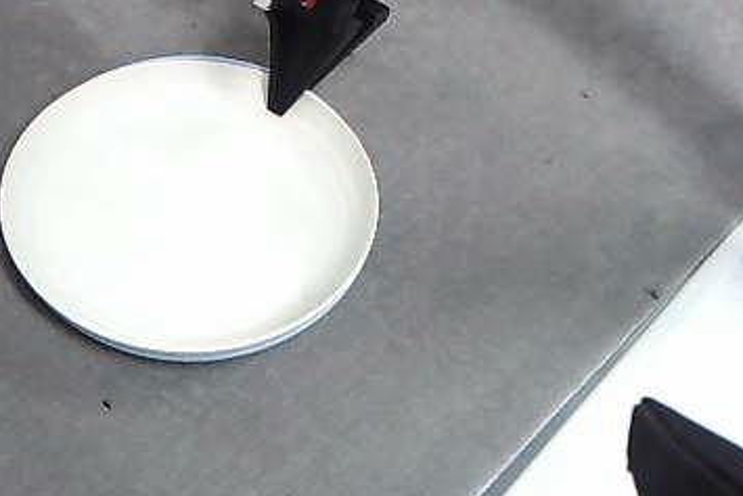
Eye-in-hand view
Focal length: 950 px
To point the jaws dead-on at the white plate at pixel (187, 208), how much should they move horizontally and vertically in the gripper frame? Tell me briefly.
Go 5.5 cm to the left and 12.2 cm down.
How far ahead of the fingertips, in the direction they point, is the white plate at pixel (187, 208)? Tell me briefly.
That'd be 40.0 cm.
